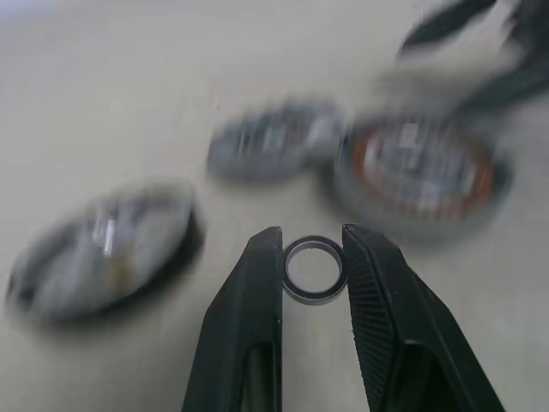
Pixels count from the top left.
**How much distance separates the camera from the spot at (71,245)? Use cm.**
It's roughly 17.5 cm from the lens.

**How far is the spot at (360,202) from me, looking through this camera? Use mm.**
181 mm, roughly.

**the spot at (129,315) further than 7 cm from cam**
Yes

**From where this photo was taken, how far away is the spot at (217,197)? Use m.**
Somewhere near 0.197 m.

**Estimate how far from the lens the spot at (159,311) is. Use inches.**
It's about 6.0 in away.

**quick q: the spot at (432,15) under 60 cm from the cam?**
Yes

